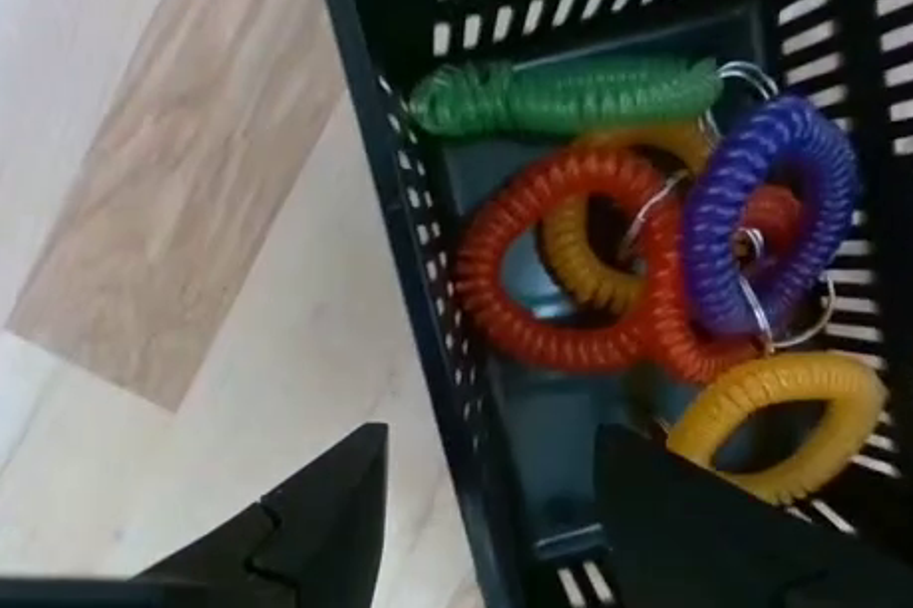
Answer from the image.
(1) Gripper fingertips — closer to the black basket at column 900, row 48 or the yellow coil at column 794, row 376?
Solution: the yellow coil
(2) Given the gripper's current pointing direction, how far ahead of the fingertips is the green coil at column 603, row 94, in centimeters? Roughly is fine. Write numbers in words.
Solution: five centimetres
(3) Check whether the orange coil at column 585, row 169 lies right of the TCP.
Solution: yes
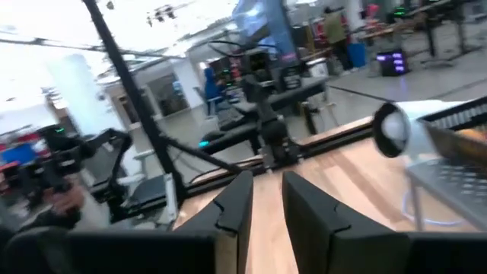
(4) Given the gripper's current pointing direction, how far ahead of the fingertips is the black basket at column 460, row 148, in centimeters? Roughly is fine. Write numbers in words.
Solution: fifteen centimetres
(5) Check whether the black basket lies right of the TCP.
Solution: yes
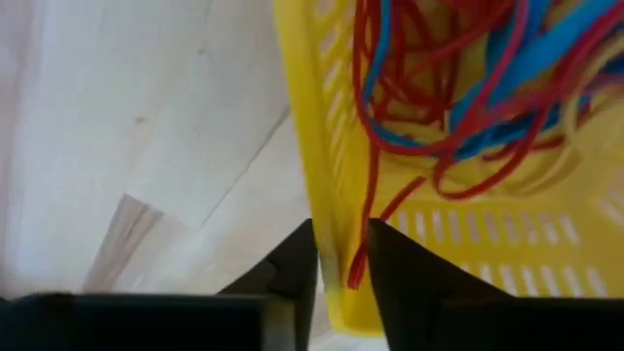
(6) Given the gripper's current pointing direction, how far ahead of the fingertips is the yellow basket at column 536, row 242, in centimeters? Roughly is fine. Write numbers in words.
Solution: one centimetre
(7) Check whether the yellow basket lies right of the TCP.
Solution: yes
